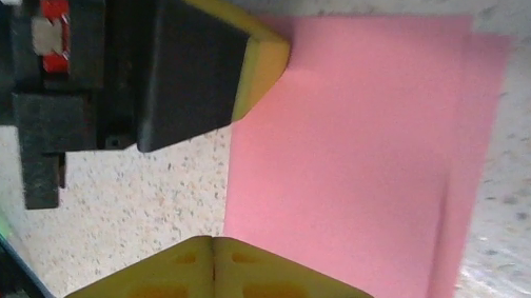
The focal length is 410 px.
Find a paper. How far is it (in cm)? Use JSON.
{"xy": [341, 175], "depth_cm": 16.9}
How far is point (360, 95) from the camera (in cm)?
15.9
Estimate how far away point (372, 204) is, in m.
0.16
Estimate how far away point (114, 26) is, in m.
0.13
